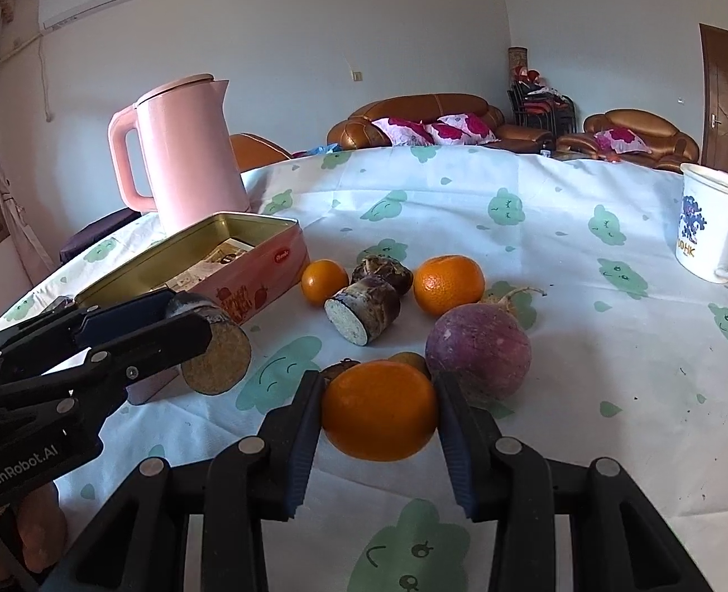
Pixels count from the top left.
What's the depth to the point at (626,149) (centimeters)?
222.4

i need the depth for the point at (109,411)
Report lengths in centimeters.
8.8

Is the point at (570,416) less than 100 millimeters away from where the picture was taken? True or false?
False.

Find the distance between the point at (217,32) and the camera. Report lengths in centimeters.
180.1

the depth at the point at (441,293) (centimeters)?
20.9

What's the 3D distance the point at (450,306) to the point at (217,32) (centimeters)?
276.3

